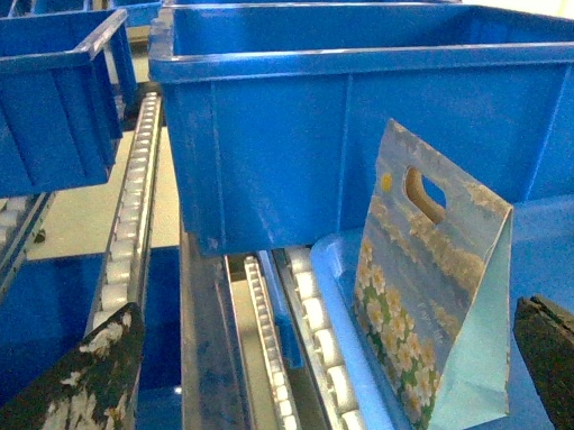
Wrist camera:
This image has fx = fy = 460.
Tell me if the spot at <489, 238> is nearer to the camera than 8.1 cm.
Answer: no
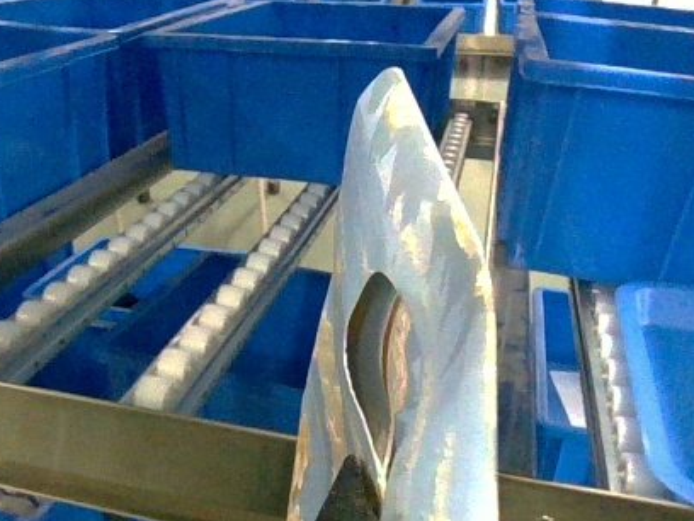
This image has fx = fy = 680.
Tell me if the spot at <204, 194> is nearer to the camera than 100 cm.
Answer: yes
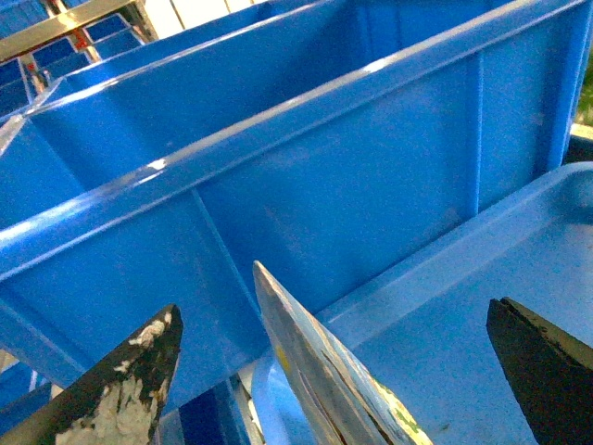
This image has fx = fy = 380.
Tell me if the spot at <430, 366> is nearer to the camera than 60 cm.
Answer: yes
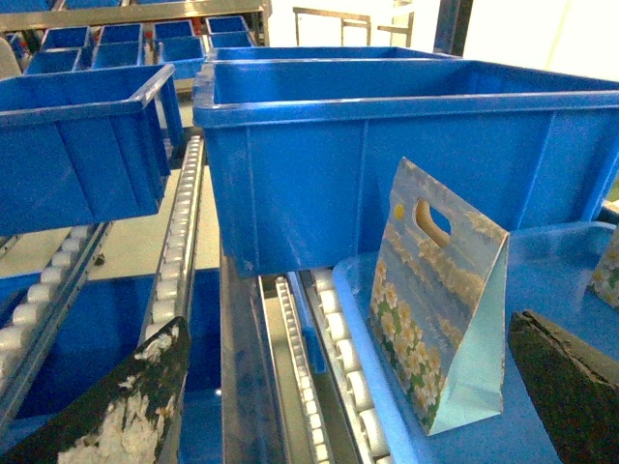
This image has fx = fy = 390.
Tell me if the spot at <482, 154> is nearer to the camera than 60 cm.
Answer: yes
